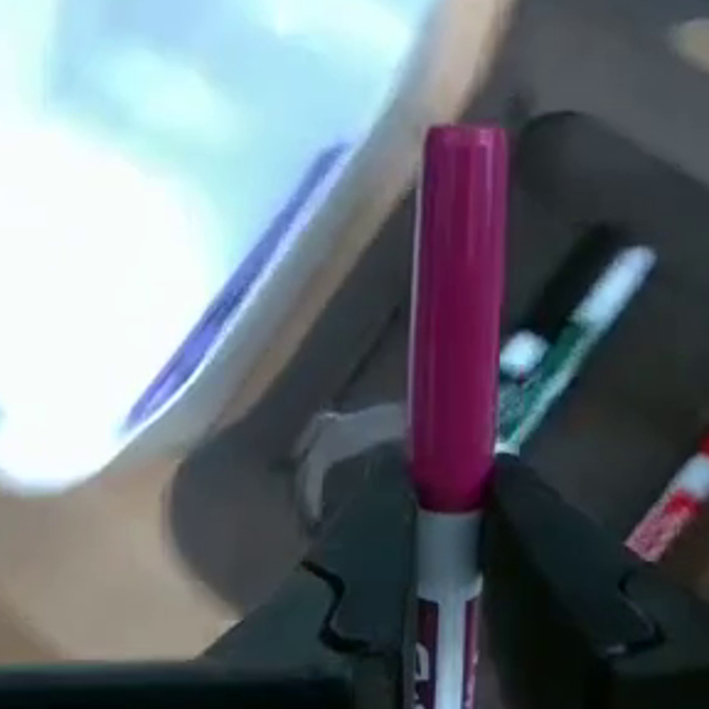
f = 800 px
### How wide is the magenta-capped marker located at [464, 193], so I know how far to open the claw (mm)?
10 mm

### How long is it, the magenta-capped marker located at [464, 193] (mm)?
Around 45 mm long.

